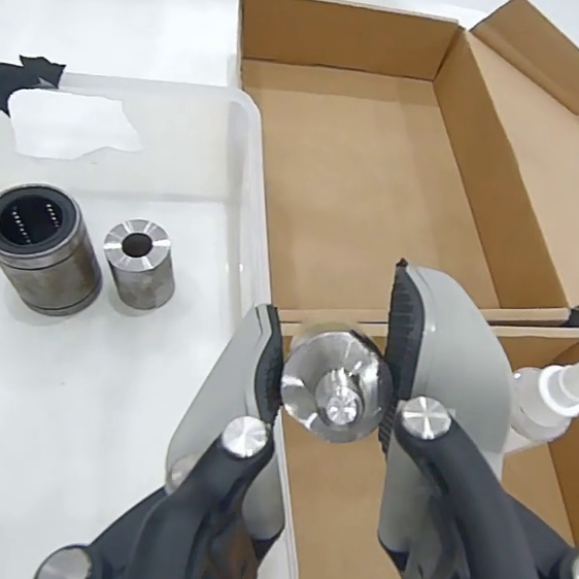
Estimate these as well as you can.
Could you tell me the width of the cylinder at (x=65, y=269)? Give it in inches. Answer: roughly 2.0 inches
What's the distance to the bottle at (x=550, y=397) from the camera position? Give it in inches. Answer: roughly 9.5 inches
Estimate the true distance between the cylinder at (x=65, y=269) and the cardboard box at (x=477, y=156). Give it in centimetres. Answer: roughly 34.5 centimetres
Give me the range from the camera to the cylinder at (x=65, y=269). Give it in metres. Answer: roughly 0.286 metres
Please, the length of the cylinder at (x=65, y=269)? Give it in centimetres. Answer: roughly 8.2 centimetres
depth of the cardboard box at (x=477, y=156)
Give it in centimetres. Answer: roughly 44.8 centimetres
